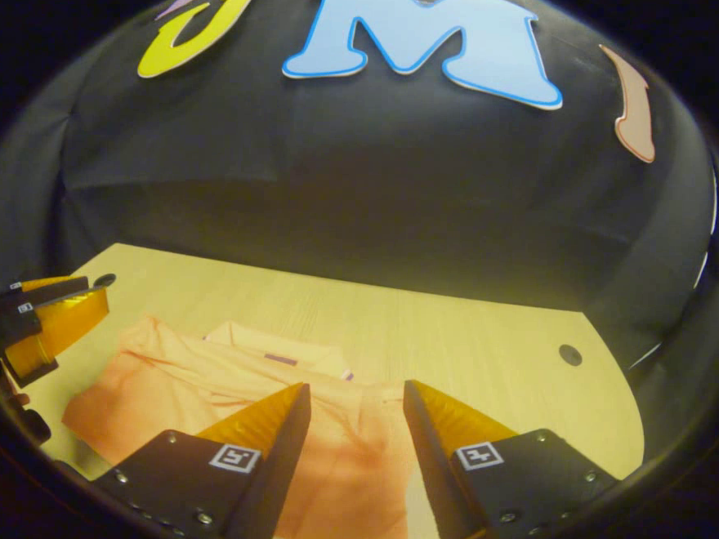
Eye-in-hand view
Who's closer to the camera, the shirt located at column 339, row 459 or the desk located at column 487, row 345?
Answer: the shirt
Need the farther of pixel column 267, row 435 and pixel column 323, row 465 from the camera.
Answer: pixel column 323, row 465
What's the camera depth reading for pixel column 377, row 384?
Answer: roughly 25.7 cm
